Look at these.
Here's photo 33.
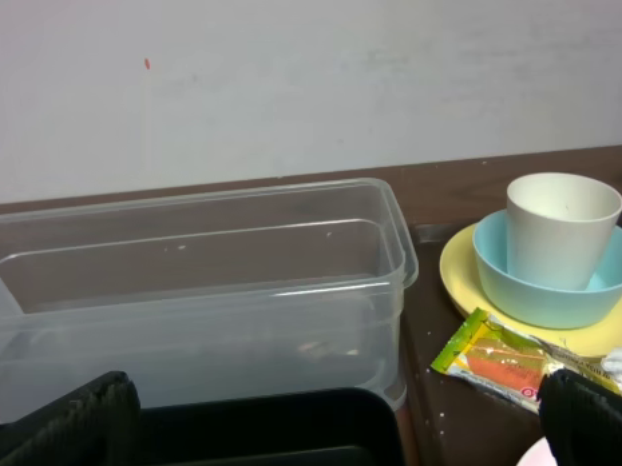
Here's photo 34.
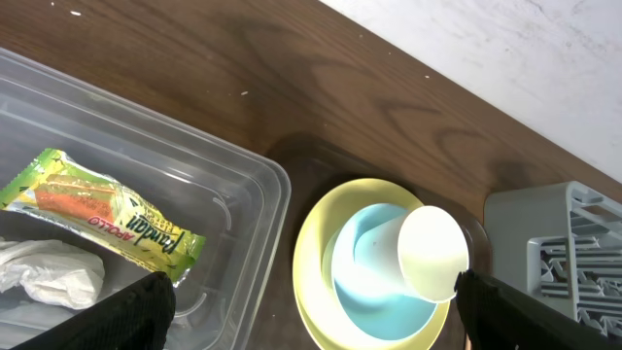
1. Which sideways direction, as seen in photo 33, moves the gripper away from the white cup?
left
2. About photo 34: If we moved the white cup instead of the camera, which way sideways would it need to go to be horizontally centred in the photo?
left
